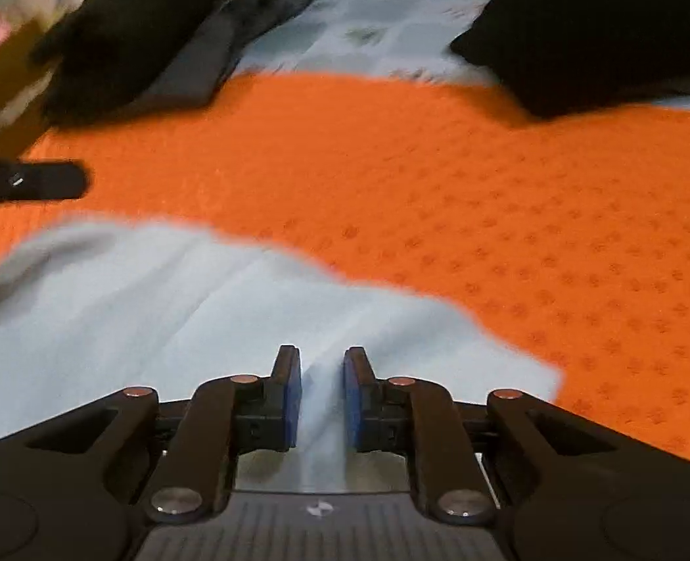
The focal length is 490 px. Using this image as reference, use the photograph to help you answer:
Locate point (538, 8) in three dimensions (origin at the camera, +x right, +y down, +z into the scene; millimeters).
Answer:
(180, -242, 373)

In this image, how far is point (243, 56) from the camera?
1.877 feet

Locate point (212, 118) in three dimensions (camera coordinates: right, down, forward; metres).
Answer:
(-0.136, -0.166, 0.475)

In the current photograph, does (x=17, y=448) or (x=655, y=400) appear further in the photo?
(x=655, y=400)

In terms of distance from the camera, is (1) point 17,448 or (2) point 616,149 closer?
(1) point 17,448

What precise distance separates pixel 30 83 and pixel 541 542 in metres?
0.866

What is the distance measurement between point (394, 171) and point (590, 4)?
0.823ft

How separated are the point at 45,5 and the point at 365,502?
3.446 meters

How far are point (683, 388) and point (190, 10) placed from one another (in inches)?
23.55

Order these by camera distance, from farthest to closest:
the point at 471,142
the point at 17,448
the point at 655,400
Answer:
1. the point at 471,142
2. the point at 655,400
3. the point at 17,448

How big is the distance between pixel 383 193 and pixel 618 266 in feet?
0.585

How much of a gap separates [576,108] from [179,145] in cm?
38.1

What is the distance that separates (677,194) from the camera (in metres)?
0.318

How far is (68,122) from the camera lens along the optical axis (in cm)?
50.4

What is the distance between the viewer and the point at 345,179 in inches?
14.96

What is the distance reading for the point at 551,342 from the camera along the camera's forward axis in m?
0.264

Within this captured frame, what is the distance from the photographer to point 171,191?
404 millimetres

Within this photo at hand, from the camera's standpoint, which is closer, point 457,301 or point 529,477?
point 529,477

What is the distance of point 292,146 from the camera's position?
41.9 centimetres

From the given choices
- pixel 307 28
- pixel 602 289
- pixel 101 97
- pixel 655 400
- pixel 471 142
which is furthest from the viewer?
pixel 307 28

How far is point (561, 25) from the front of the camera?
0.366 metres

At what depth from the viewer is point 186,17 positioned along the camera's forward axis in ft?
1.617

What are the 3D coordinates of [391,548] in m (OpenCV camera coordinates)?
(0.006, 0.032, 0.053)
